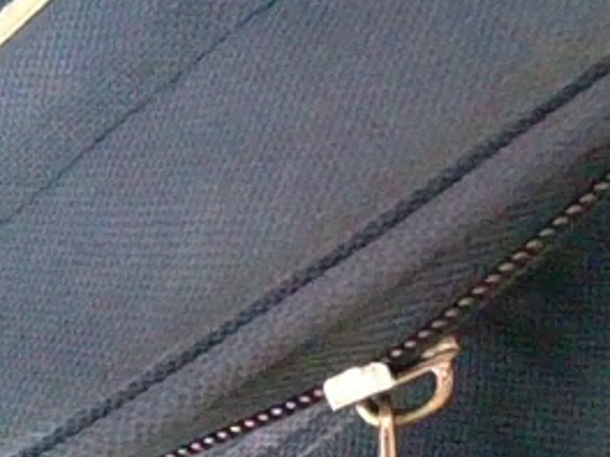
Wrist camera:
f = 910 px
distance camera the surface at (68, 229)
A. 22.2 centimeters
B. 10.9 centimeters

B

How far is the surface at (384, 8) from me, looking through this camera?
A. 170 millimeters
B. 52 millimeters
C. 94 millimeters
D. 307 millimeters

C

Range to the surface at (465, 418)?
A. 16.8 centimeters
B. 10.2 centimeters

B

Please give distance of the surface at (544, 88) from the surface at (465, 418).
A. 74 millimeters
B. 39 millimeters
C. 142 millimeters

B

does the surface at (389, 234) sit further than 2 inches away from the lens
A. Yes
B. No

A

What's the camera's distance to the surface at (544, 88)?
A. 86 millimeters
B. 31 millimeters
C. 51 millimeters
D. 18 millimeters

A

